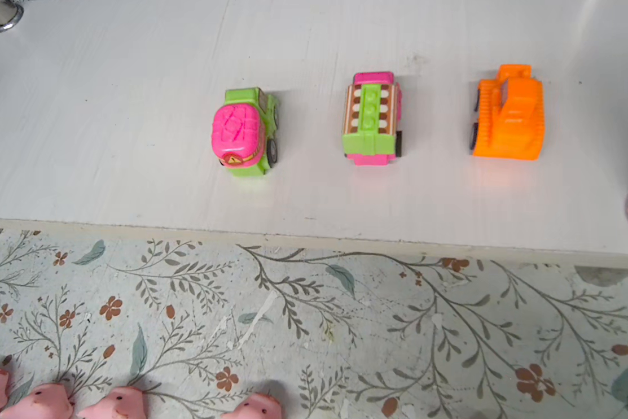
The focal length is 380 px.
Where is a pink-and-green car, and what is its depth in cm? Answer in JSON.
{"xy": [247, 136], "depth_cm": 19.0}
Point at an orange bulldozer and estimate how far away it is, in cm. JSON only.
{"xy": [508, 114], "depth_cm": 17.1}
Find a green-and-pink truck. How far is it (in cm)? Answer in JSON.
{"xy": [372, 119], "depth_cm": 17.7}
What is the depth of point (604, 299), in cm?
21.7
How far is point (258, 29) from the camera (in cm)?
26.5
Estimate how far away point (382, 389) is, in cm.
22.2
